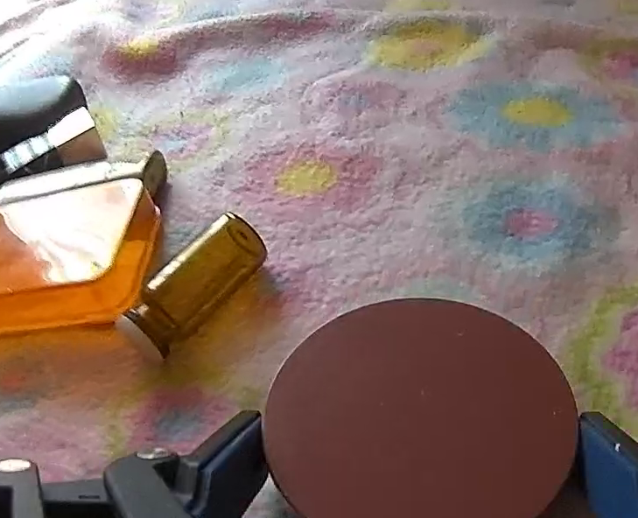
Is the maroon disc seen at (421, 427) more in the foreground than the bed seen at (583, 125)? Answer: yep
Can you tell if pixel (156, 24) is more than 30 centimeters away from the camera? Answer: yep
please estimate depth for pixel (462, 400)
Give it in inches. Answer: It's about 5.0 inches away.
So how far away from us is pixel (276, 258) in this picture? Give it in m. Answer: It's roughly 0.226 meters from the lens.
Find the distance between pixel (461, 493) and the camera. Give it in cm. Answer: Somewhere near 11.4 centimeters.
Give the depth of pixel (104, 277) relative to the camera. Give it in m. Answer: I'd estimate 0.211 meters.
